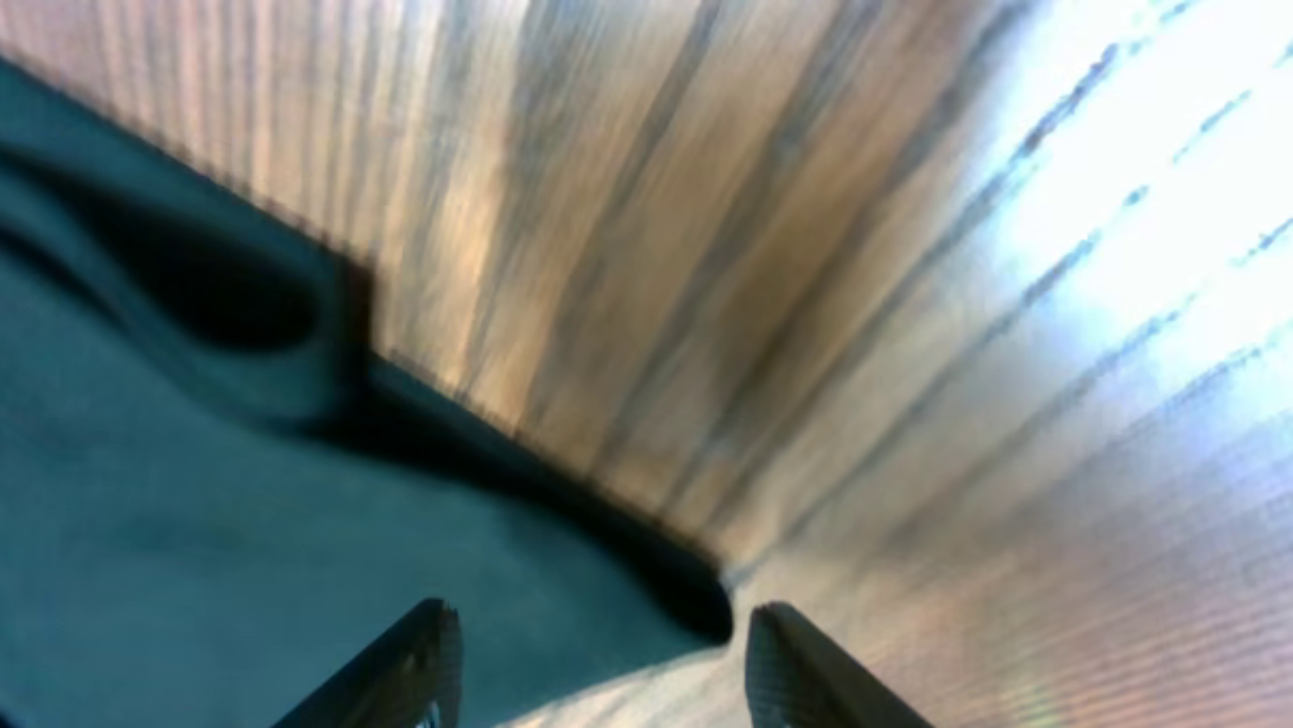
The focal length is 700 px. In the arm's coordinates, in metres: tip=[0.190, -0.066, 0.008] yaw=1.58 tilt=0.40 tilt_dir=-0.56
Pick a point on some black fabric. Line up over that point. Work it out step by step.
Black fabric: pixel (210, 491)
Spot straight below the gripper: (631, 514)
Gap right in the picture ≈ -0.082 m
Gap up in the picture ≈ -0.016 m (as if seen from straight overhead; perspective puts the point's pixel above the landing spot)
Picture right, in the arm's axes = (cos(yaw), sin(yaw)) = (cos(1.58), sin(1.58)) = (-0.009, 1.000)
Picture up, in the arm's axes = (-sin(yaw), cos(yaw)) = (-1.000, -0.009)
Move = gap right × picture right + gap up × picture up = -0.082 × (-0.009, 1.000) + (-0.016) × (-1.000, -0.009) = (0.017, -0.082) m
Goal = tip + move = (0.190, -0.066) + (0.017, -0.082) = (0.207, -0.148) m
Length of the move = √(0.017² + (-0.082)²) = 0.084 m
Already lined up (within 0.02 m)? 0.084 ≥ 0.02, so no
